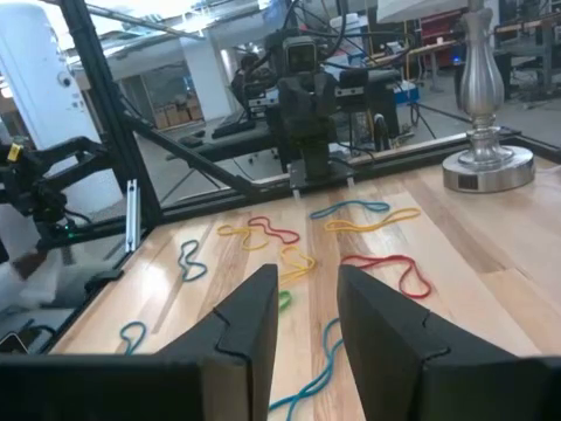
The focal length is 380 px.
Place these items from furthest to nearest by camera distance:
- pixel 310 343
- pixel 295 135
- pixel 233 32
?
1. pixel 233 32
2. pixel 295 135
3. pixel 310 343

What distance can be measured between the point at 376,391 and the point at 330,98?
0.52 meters

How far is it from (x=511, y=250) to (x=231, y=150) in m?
0.97

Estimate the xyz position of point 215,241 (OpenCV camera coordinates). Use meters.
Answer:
(-0.111, 0.053, 0.648)

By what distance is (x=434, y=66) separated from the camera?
4199 mm

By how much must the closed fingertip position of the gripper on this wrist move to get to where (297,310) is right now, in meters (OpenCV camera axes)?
(0.010, 0.089, 0.302)

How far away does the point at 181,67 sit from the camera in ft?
14.86

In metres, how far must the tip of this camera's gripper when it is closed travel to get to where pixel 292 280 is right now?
0.37

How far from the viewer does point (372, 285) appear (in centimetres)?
9.0

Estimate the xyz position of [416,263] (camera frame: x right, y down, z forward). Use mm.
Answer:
(156, 61, 437)

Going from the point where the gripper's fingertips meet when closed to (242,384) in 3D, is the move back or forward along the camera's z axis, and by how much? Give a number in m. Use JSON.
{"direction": "back", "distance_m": 0.057}

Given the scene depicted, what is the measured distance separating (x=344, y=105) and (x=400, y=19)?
14.2cm

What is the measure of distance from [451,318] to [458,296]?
0.115 feet

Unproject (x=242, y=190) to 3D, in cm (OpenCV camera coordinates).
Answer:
(-7.7, -4.1, 77.3)

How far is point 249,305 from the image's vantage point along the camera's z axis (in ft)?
0.25

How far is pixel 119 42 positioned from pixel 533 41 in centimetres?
462.0

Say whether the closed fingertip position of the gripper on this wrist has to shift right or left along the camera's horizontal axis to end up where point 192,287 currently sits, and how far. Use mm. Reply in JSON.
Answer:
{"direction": "left", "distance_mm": 129}

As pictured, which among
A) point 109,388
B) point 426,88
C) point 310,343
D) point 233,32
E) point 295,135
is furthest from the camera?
point 233,32

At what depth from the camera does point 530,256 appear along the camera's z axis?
397 mm

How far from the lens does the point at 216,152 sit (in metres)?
1.26

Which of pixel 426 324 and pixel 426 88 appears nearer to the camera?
pixel 426 324

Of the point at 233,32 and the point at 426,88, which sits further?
the point at 233,32

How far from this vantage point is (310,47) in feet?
1.86

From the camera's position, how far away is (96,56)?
679 millimetres

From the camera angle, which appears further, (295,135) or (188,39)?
(188,39)

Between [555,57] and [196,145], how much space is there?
446.2 cm

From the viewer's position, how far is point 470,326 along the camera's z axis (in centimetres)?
32.8
